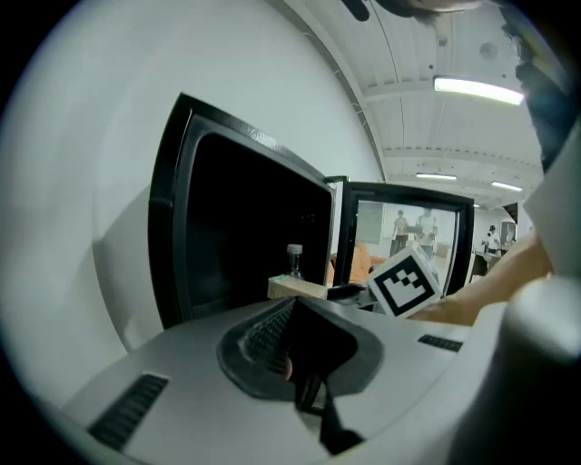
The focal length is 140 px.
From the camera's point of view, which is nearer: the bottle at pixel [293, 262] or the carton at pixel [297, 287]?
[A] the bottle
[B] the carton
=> [B]
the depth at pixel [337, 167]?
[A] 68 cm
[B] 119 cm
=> [B]
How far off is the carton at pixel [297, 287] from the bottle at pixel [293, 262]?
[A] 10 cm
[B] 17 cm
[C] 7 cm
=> [A]
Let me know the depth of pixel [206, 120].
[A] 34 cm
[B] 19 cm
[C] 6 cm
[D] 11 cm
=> [D]
